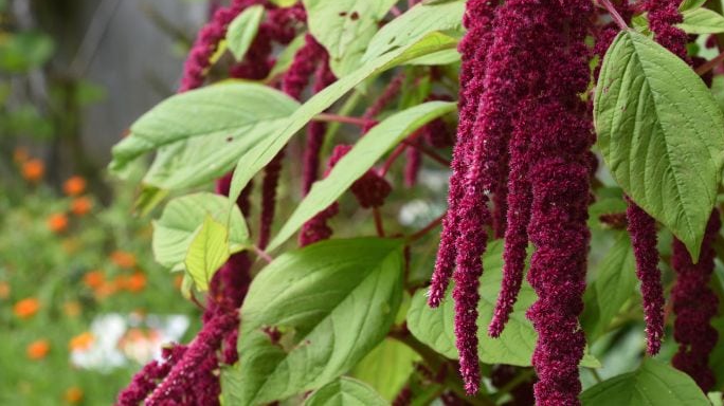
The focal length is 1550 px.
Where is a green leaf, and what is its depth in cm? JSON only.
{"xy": [659, 133], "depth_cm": 86.6}
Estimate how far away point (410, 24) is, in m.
1.02
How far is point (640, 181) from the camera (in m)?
0.86
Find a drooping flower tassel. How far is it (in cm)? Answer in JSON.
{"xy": [694, 308], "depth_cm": 101.6}
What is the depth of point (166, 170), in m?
1.18
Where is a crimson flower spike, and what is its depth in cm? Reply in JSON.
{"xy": [473, 70], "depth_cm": 88.0}
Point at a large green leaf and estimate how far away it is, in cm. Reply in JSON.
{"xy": [325, 102], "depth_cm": 95.5}
